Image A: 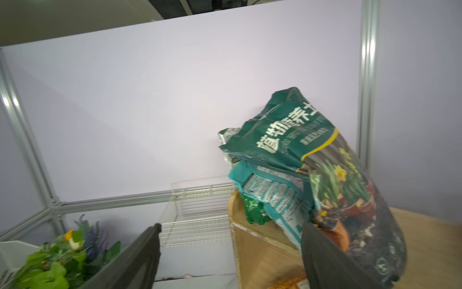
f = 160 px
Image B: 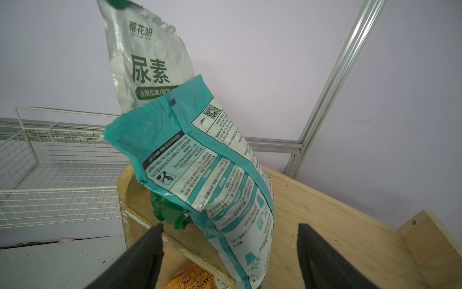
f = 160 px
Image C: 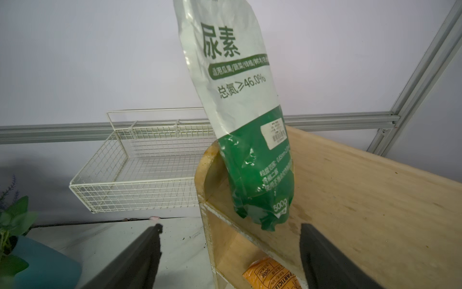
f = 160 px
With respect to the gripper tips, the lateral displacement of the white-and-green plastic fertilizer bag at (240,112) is 8 mm to the right.
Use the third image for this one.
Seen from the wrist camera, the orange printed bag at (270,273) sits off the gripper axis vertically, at 220 mm down.
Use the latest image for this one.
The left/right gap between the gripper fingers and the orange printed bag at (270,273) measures 69 mm to the right.
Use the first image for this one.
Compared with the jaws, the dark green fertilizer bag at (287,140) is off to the right.
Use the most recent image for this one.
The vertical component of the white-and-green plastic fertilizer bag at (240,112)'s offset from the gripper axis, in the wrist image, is 51 mm up.
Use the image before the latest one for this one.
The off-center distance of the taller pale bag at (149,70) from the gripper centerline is 78 mm to the left.
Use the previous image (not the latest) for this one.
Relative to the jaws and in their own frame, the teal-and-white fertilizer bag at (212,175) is 15 mm to the left, 2 mm up and 50 mm forward.
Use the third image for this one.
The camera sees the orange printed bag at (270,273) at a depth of 273 mm.
